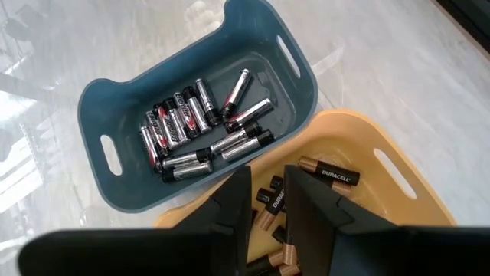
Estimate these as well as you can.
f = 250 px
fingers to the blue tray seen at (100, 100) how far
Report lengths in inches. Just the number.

6.0

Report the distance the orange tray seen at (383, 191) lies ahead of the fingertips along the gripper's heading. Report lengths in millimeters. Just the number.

47

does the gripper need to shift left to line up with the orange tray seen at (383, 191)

no

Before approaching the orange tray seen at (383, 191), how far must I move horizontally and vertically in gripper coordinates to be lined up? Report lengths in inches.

3.3 to the right / 1.4 down

